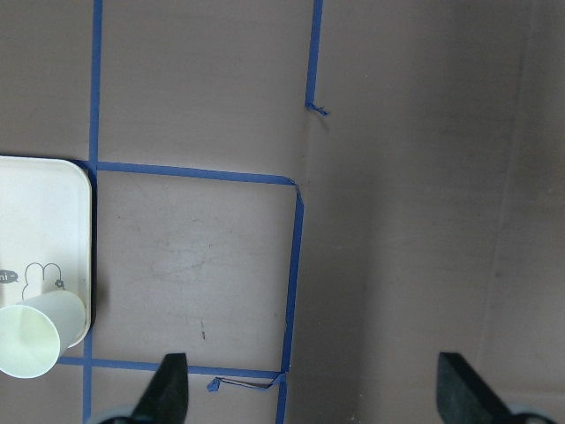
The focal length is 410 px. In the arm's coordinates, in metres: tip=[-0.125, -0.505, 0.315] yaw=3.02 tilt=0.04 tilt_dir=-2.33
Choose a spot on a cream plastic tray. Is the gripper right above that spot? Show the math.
Cream plastic tray: at (46, 193)
Going straight down, the gripper lands at: (290, 240)
Error right in the image ~ -0.281 m
Error up in the image ~ 0.062 m
Image right, in the arm's axes = (cos(yaw), sin(yaw)) = (cos(3.02), sin(3.02)) = (-0.993, 0.121)
Image up, in the arm's axes = (-sin(yaw), cos(yaw)) = (-0.121, -0.993)
Move = error right * image right + error up * image up = -0.281 * (-0.993, 0.121) + 0.062 * (-0.121, -0.993) = (0.272, -0.096) m
New position = tip + move = (-0.125, -0.505) + (0.272, -0.096) = (0.147, -0.601) m
Length of the move = sqrt(0.272**2 + (-0.096)**2) = 0.288 m
Lined up (within 0.02 m)? 0.288 >= 0.02, so no
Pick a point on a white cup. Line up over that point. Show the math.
White cup: at (40, 326)
Going straight down, the gripper lands at: (290, 240)
Error right in the image ~ -0.296 m
Error up in the image ~ -0.092 m
Image right, in the arm's axes = (cos(yaw), sin(yaw)) = (cos(3.02), sin(3.02)) = (-0.993, 0.121)
Image up, in the arm's axes = (-sin(yaw), cos(yaw)) = (-0.121, -0.993)
Move = error right * image right + error up * image up = -0.296 * (-0.993, 0.121) + (-0.092) * (-0.121, -0.993) = (0.305, 0.056) m
New position = tip + move = (-0.125, -0.505) + (0.305, 0.056) = (0.180, -0.449) m
Length of the move = sqrt(0.305**2 + 0.056**2) = 0.310 m
Already lined up (within 0.02 m)? 0.310 >= 0.02, so no
